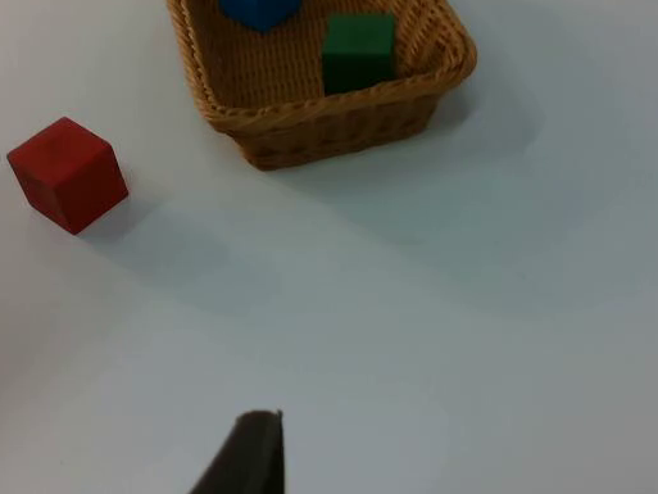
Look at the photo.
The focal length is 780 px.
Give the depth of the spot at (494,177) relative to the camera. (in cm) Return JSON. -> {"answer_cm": 54.9}
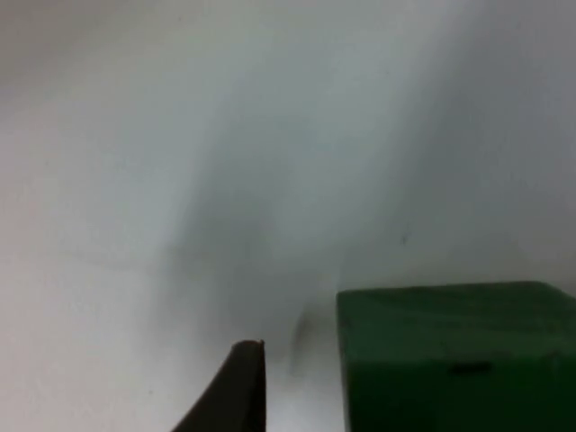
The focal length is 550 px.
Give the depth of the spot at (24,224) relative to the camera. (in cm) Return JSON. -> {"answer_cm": 13.8}
